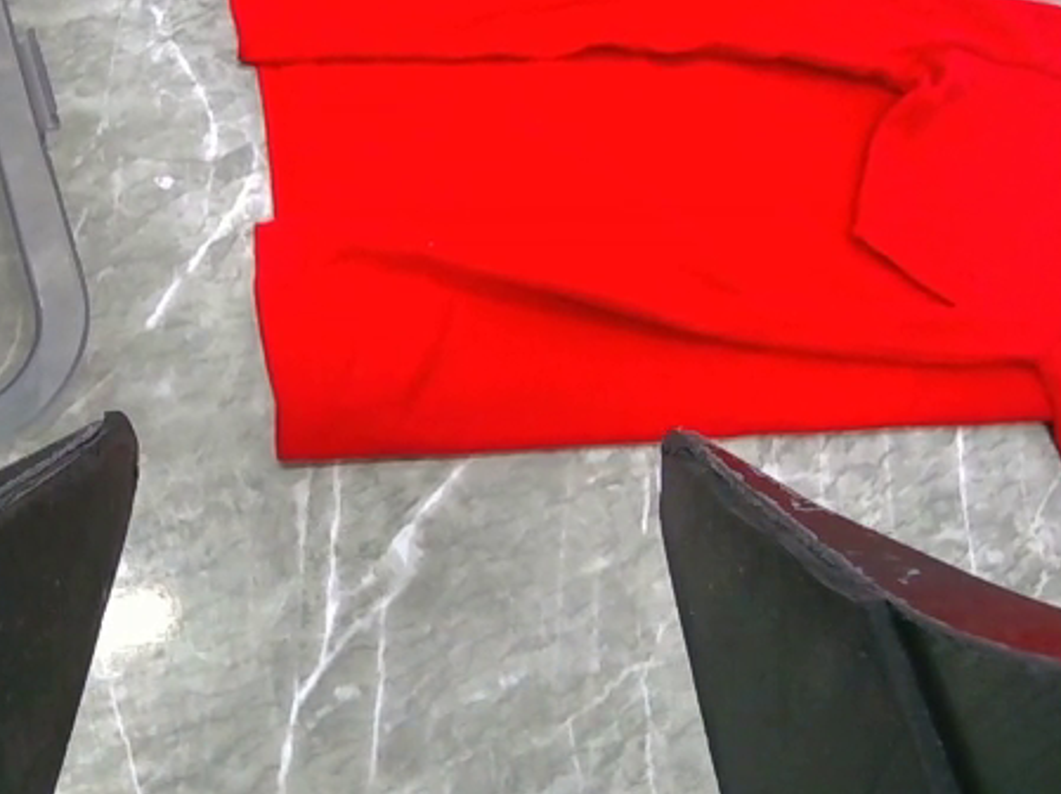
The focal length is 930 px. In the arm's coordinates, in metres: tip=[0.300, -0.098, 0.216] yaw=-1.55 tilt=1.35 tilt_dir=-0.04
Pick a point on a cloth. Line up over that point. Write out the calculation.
Cloth: at (610, 187)
Going straight down, the gripper lands at: (273, 634)
Error right in the picture: about 0.138 m
Error up in the picture: about 0.207 m
Picture right, in the arm's axes = (cos(yaw), sin(yaw)) = (cos(-1.55), sin(-1.55)) = (0.021, -1.000)
Picture up, in the arm's axes = (-sin(yaw), cos(yaw)) = (1.000, 0.021)
Move = error right * picture right + error up * picture up = 0.138 * (0.021, -1.000) + 0.207 * (1.000, 0.021) = (0.210, -0.134) m
New position = tip + move = (0.300, -0.098) + (0.210, -0.134) = (0.510, -0.232) m
Length of the move = sqrt(0.210^2 + (-0.134)^2) = 0.249 m
Lined up before moving (within 0.02 m)? 0.249 >= 0.02, so no
